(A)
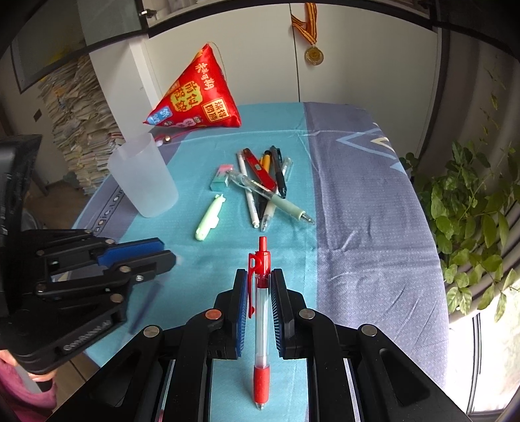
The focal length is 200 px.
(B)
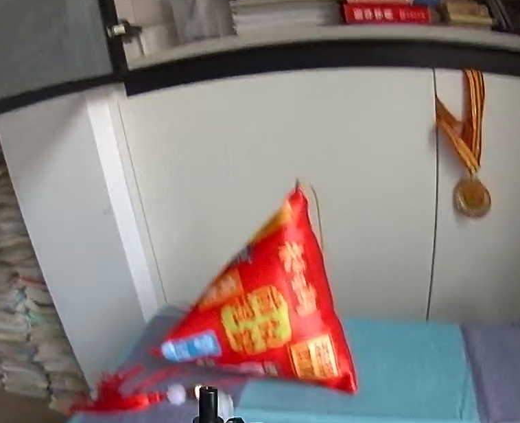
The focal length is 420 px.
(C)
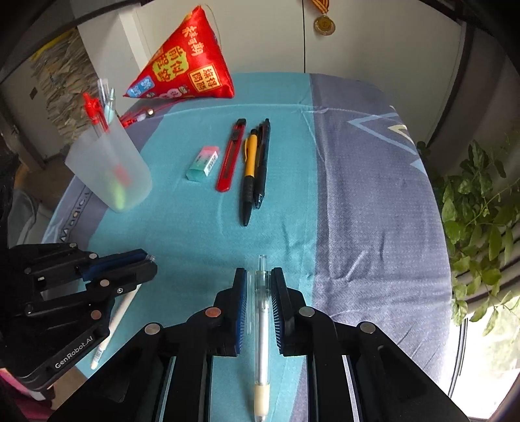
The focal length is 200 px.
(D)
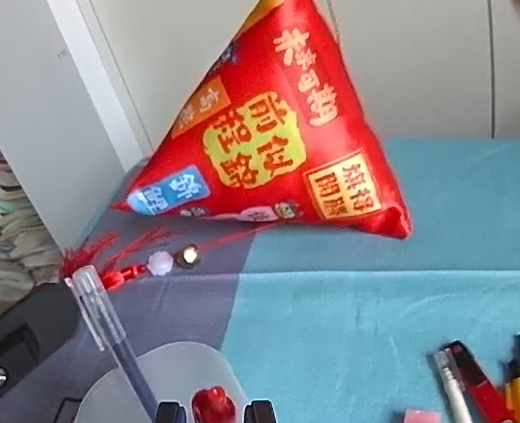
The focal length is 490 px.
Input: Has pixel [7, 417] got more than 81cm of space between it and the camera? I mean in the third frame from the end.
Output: yep
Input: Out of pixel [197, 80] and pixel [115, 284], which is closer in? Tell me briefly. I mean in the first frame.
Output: Closer: pixel [115, 284]
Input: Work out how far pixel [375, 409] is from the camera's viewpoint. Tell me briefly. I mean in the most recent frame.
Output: Roughly 24.9cm from the viewpoint.
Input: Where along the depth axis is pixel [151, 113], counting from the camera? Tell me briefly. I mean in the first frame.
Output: Maybe 35.4cm.
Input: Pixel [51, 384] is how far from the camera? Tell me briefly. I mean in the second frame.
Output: It's roughly 107.1cm from the lens.
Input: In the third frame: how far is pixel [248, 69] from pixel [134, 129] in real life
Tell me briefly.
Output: About 42.6cm, straight-line.
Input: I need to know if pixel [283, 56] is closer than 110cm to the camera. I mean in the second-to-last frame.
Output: yep
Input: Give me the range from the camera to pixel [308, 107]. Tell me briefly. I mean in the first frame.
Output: Close to 42.7cm.
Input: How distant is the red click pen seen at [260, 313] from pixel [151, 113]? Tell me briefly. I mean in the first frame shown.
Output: Straight line: 43.1cm.
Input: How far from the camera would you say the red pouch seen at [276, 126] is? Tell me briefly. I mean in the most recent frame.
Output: That's 31.7cm.
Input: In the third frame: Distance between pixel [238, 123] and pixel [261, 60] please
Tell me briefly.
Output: About 43.6cm, straight-line.
